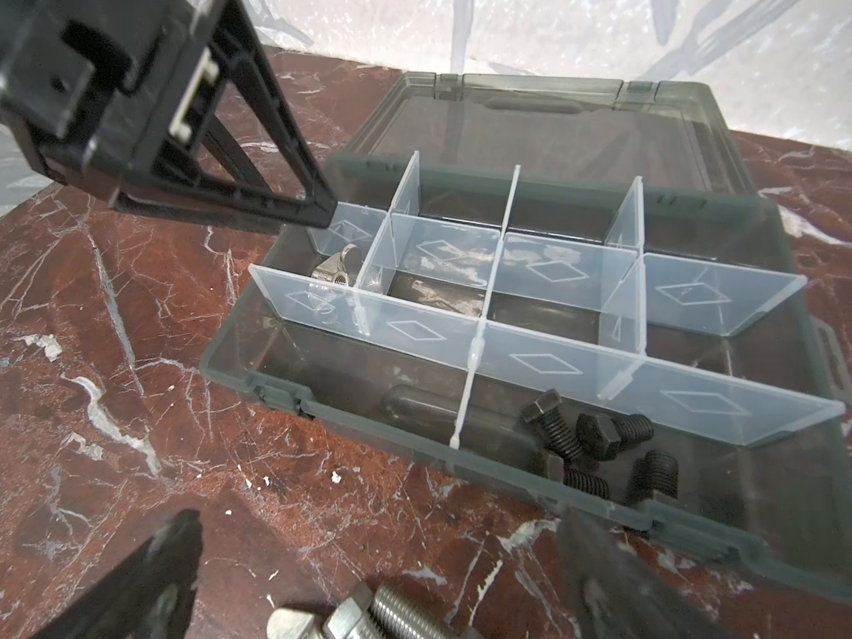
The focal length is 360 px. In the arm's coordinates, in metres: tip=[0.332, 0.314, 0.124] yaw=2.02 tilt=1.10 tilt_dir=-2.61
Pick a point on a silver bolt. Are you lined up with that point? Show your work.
Silver bolt: at (402, 615)
Where the gripper would land if lowered straight down: (403, 562)
Offset right in the image ~ 0.000 m
Offset up in the image ~ -0.020 m
Image right, in the arm's axes = (cos(yaw), sin(yaw)) = (cos(2.02), sin(2.02)) = (-0.434, 0.901)
Image up, in the arm's axes = (-sin(yaw), cos(yaw)) = (-0.901, -0.434)
Move = offset right * image right + offset up * image up = 0.000 * (-0.434, 0.901) + (-0.020) * (-0.901, -0.434) = (0.018, 0.009) m
Goal = tip + move = (0.332, 0.314) + (0.018, 0.009) = (0.350, 0.323) m
Distance to move = sqrt(0.018**2 + 0.009**2) = 0.02012 m
Lined up (within 0.02 m)? 0.02012 >= 0.02, so no
